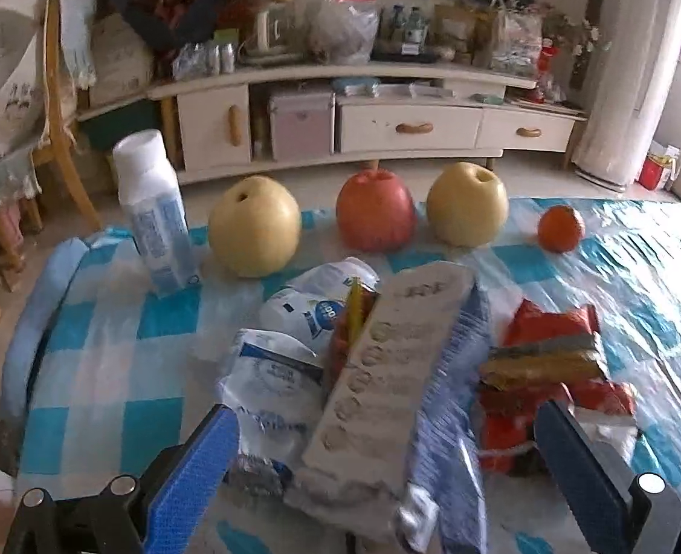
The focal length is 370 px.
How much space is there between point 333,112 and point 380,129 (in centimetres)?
19.2

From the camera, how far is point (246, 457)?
0.139m

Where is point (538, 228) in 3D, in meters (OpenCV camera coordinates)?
(0.210, -0.055, 0.355)

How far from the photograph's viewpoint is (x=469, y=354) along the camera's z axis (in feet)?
0.469

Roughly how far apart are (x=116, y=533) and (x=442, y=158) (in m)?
1.578

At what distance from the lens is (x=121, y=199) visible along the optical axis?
24.1cm

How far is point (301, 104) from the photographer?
112.8cm

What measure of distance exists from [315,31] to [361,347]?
120.8cm

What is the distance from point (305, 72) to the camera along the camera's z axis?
1.082 m

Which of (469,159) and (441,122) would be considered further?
(469,159)

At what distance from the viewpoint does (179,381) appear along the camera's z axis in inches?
9.43

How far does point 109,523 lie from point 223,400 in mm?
105

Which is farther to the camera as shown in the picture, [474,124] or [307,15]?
[474,124]

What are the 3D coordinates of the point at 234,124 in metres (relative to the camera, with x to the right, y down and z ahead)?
(-0.365, -0.509, 1.135)

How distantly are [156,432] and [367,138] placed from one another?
123.5 cm

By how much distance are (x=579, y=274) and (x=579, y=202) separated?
172 millimetres

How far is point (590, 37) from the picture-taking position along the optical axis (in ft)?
3.562

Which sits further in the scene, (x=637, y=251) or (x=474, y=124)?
(x=474, y=124)

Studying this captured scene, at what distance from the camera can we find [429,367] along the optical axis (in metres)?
0.136

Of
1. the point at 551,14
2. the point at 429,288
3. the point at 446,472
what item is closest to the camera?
the point at 446,472

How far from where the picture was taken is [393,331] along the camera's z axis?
0.163m

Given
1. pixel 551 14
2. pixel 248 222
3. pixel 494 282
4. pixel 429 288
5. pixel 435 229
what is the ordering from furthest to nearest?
1. pixel 551 14
2. pixel 435 229
3. pixel 494 282
4. pixel 248 222
5. pixel 429 288

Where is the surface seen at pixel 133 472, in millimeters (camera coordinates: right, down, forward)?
(-136, 119, 185)
